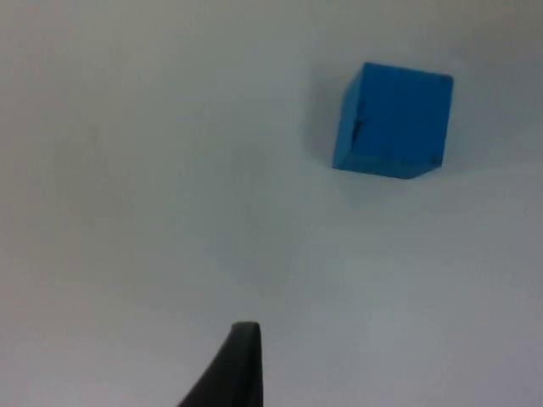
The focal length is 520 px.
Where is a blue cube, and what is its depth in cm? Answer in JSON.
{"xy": [396, 108], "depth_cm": 26.8}
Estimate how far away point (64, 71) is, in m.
0.316
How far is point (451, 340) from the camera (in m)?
0.303
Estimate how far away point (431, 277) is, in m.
0.308
